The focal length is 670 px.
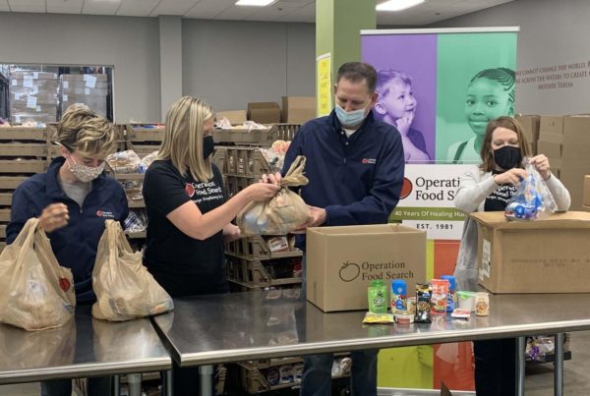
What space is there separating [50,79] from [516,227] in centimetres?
982

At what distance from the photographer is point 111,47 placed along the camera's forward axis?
11.0 metres

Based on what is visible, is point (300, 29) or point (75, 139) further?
point (300, 29)

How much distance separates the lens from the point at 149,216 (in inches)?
96.8

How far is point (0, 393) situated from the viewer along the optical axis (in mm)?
3934

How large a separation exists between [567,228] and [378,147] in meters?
0.76

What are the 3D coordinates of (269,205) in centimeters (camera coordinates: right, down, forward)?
(-9, 3, 233)

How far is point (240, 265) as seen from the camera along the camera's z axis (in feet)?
13.0

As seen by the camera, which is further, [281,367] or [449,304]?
[281,367]

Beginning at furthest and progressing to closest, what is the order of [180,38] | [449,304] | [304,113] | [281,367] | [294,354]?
[180,38]
[304,113]
[281,367]
[449,304]
[294,354]

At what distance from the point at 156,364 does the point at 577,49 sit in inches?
334

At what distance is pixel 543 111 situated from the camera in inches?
372

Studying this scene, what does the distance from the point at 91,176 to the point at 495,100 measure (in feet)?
6.93

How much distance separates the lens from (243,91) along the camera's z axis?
38.3ft

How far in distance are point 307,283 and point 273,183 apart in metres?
0.39

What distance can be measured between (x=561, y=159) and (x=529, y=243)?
4116 mm

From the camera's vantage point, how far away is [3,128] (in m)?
6.46

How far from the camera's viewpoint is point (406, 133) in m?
3.53

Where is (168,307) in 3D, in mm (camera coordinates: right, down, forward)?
(-425, 367, 2268)

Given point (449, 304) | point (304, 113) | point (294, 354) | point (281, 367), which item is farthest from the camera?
point (304, 113)

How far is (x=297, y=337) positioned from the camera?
2.03 meters

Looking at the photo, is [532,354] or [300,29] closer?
[532,354]

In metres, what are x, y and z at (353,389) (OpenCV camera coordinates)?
(0.23, 0.74, 2.61)
